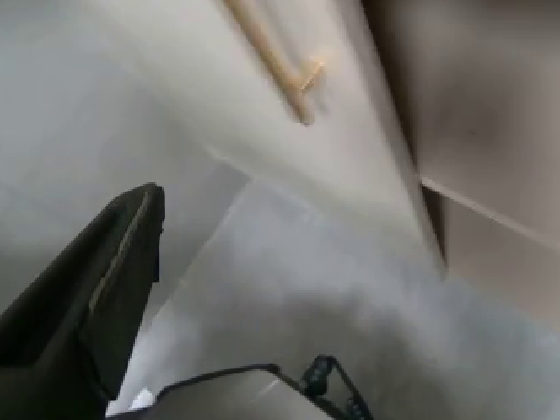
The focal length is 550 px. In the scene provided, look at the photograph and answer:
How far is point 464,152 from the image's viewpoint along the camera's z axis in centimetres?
45.1

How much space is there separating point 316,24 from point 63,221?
1.889 feet

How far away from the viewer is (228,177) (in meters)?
1.00

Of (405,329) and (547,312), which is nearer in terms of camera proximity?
(547,312)

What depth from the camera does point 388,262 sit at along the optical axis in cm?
88.9

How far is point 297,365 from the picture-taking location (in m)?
0.91

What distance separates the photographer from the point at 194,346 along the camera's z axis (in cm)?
100.1

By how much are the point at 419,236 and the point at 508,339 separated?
0.928 feet

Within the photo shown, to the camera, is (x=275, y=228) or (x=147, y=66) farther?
(x=275, y=228)

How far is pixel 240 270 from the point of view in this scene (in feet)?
3.28

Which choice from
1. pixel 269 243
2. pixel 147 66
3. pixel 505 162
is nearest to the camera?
pixel 505 162

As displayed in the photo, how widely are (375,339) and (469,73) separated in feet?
1.69

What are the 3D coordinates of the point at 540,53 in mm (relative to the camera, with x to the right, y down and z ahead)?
(220, -133, 446)

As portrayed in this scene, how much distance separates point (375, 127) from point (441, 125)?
0.09m

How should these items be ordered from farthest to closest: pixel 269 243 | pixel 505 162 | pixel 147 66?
pixel 269 243 → pixel 147 66 → pixel 505 162

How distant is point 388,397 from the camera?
831 mm

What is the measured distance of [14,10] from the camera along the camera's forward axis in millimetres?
597

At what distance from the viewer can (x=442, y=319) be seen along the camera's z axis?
83.1 cm

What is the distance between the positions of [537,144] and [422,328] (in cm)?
47.5

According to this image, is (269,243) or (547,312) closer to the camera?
(547,312)

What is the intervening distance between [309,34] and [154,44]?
277 mm

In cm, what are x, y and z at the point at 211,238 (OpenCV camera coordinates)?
(-12.3, 5.3, 104.3)

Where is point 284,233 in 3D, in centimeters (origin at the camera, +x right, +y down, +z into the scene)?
(1.0, 4.2, 98.2)
